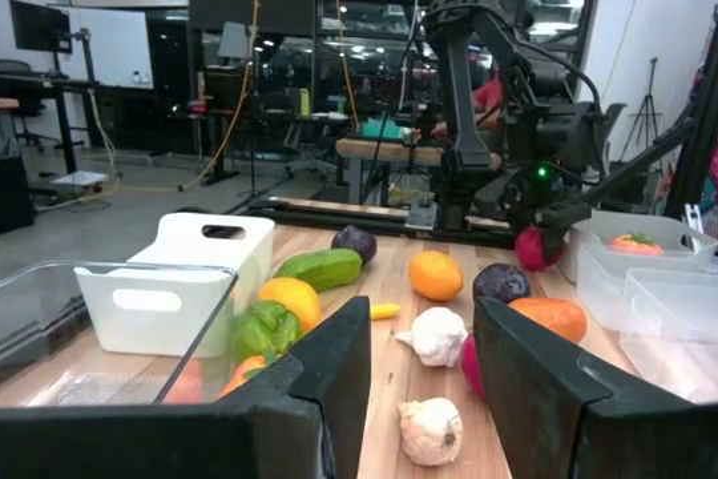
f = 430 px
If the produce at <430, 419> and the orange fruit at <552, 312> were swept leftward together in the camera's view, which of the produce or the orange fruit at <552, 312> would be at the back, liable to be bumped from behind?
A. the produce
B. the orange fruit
B

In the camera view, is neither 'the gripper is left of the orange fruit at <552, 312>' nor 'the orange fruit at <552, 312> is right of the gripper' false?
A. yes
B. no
A

